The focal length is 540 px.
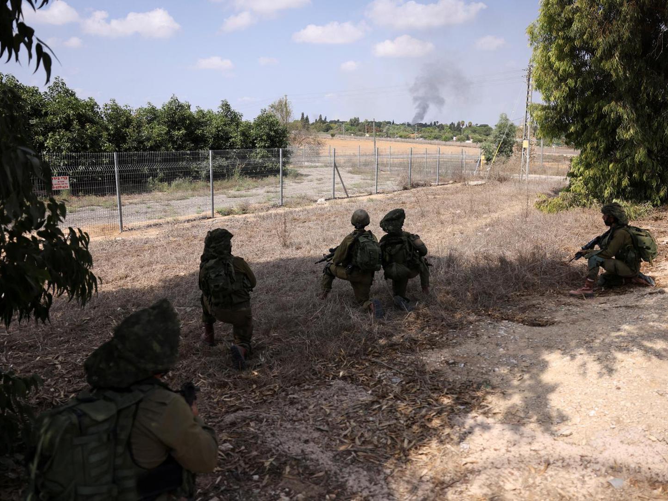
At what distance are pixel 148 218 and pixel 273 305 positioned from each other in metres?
8.19

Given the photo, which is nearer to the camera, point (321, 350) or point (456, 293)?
point (321, 350)

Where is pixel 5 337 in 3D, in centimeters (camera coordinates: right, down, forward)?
(-334, 88, 549)

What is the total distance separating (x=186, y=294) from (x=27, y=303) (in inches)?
158

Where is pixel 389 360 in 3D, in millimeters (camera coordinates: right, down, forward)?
(499, 989, 4887)

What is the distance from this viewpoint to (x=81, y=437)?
1908mm

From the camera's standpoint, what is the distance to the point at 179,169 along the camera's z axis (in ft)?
56.6

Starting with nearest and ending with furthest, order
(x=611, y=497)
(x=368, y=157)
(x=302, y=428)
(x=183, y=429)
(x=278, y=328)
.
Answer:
(x=183, y=429) < (x=611, y=497) < (x=302, y=428) < (x=278, y=328) < (x=368, y=157)

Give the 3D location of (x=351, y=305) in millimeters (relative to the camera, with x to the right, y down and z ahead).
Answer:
(204, 631, 6217)

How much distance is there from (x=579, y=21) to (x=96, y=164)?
12.7m

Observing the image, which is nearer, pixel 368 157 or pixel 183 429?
pixel 183 429

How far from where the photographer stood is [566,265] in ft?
25.2

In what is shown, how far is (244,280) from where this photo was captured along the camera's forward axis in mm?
4764

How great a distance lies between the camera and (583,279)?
7.30 m

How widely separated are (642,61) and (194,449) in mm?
13504

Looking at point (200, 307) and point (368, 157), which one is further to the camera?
point (368, 157)

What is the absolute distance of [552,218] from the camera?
11.8 meters

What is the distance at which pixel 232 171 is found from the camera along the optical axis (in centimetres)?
1776

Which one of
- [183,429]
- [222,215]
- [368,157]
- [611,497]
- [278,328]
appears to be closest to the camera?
[183,429]

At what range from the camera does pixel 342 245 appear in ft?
19.4

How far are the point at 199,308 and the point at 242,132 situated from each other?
58.2 feet

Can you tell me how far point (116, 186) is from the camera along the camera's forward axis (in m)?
11.8

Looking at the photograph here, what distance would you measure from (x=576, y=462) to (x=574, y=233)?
296 inches
